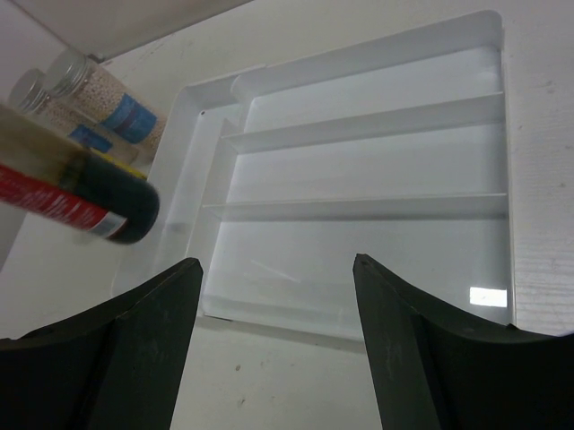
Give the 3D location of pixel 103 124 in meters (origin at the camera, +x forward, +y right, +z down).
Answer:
(0.414, -0.219, -0.111)

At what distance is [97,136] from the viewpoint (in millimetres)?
464

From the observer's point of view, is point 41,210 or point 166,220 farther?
point 166,220

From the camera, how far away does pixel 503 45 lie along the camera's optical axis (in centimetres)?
27.5

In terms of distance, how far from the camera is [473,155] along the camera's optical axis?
0.272 m

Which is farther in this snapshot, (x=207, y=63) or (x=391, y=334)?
(x=207, y=63)

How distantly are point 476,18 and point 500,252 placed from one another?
0.189 metres

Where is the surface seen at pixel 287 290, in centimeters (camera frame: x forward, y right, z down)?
(30.7, -0.1, 6.3)

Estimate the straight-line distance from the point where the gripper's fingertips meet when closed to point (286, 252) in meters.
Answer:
0.173

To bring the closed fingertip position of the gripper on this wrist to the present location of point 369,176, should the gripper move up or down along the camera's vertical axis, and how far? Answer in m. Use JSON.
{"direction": "up", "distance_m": 0.055}

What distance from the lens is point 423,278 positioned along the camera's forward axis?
10.13 inches

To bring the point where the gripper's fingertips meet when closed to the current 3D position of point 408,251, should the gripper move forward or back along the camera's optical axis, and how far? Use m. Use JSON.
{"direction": "forward", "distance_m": 0.121}

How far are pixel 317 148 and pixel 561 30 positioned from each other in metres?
0.216

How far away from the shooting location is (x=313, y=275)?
30.1 cm

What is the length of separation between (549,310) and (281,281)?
0.637 ft

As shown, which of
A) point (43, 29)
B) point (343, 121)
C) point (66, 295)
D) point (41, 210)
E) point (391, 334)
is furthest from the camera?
point (43, 29)

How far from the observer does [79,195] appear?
0.250 metres

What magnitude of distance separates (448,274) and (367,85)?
0.659 ft

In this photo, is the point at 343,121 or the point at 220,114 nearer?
the point at 343,121

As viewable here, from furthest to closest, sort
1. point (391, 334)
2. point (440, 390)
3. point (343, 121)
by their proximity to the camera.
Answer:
point (343, 121) → point (391, 334) → point (440, 390)

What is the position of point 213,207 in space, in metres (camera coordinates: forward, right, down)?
(0.348, -0.074, -0.011)

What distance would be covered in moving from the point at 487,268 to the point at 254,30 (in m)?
0.426

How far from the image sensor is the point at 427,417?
0.240ft

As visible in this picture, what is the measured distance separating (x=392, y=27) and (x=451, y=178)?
19.3cm

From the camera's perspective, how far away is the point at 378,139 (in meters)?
0.320

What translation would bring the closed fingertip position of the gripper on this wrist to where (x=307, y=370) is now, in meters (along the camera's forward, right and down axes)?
(0.126, 0.020, 0.100)

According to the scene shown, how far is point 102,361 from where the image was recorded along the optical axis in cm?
7.2
